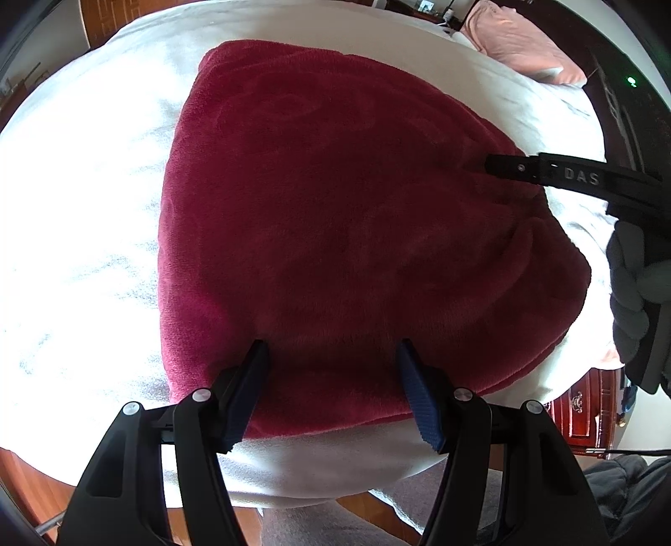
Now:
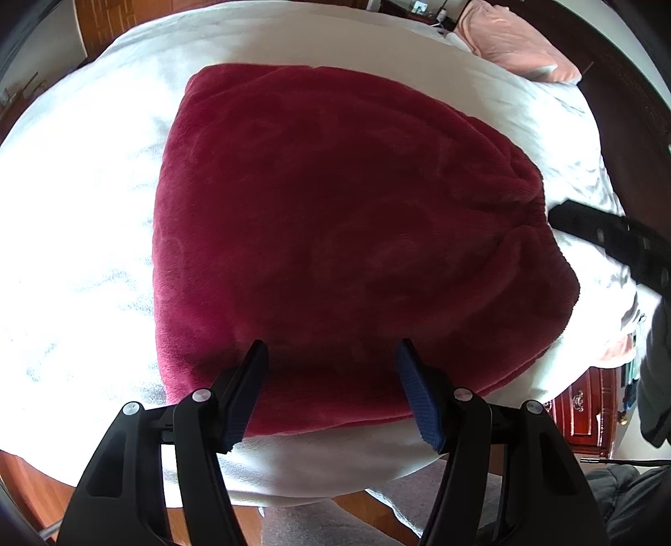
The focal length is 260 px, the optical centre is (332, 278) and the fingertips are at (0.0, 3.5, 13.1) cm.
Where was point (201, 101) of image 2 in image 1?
[224, 73]
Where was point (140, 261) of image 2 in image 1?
[142, 247]
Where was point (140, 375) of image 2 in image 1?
[138, 369]
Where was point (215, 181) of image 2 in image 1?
[240, 153]
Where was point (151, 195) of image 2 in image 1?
[158, 175]
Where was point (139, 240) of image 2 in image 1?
[141, 224]
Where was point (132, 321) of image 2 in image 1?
[131, 310]
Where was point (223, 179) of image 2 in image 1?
[250, 152]
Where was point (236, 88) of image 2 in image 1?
[263, 64]
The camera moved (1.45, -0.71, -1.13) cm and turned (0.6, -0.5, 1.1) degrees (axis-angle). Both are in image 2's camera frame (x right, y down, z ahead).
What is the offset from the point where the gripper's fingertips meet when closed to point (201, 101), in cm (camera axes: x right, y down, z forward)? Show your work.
Same point in image 1: (224, 73)
Lens distortion: too large to triangulate
Estimated depth ~ 12.9 cm
Right of the camera ~ -8.9 cm
Down from the camera ~ -12.1 cm
Offset = (right, down, depth) - fingertips = (-8.9, -12.1, 12.9) - (0.0, 3.5, 13.1) = (-8.9, -15.6, -0.2) cm
If I closed now, would that point be between the fingertips? no
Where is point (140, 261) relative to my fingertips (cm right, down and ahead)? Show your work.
Same point in image 1: (142, 247)
Lens distortion: too large to triangulate
Estimated depth ~ 20.1 cm
Right of the camera ~ -18.6 cm
Down from the camera ~ -1.6 cm
Offset = (right, down, depth) - fingertips = (-18.6, -1.6, 20.1) - (0.0, 3.5, 13.1) = (-18.6, -5.1, 7.0) cm
If I closed now, would that point be between the fingertips? no
